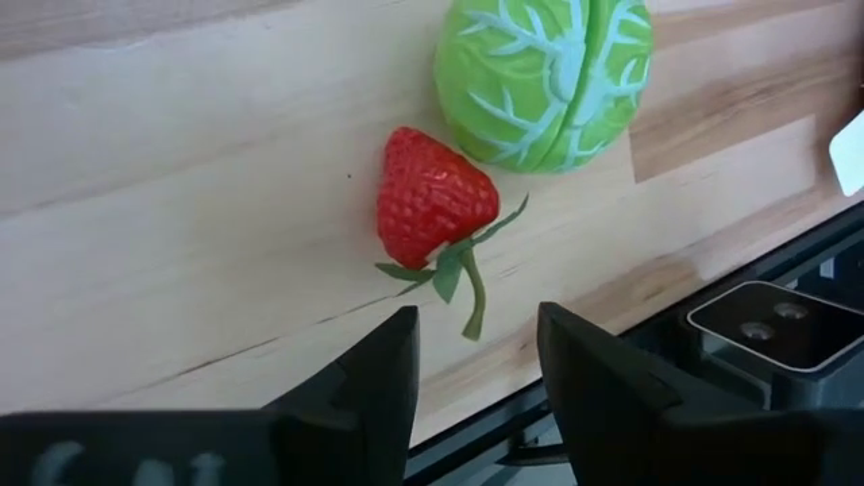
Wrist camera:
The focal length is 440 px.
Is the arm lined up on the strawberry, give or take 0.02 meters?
No.
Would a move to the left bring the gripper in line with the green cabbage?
No.
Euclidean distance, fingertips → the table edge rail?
0.159 meters.
